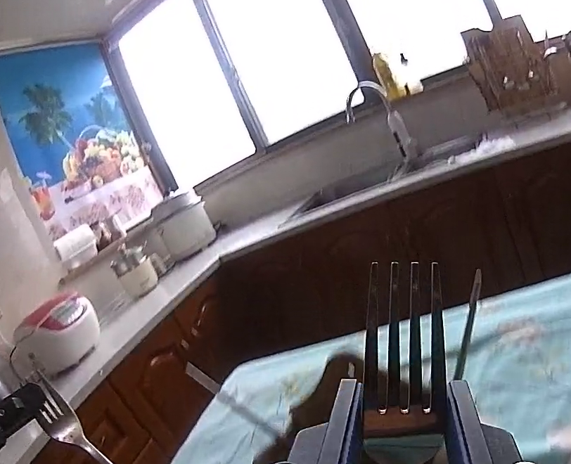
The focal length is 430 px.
Operator: Is the distance from the camera to pixel (458, 54) smaller than the distance from the camera to pixel (212, 33)? Format: JSON
Robot: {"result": true}
Operator: What depth would a depth sensor at the camera report for pixel (528, 160)? (in metres) Format: JSON
Robot: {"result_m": 1.04}
Operator: Estimate how far from the lens pixel (562, 350) is. (in metres) Format: JSON
Robot: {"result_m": 0.36}
Operator: Range to pixel (359, 150)? (in metres) Format: JSON
Robot: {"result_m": 1.79}
